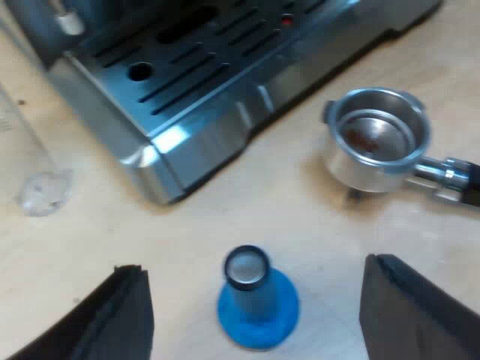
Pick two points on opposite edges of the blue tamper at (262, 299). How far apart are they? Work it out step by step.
Real size ~ 5.0 cm
Opposite edges: (220, 291), (299, 306)
Apparent size = sqrt((299 - 220)**2 + (306 - 291)**2) = 80 px
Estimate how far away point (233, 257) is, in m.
0.23
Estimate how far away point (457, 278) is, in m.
0.28
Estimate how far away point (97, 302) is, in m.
0.09
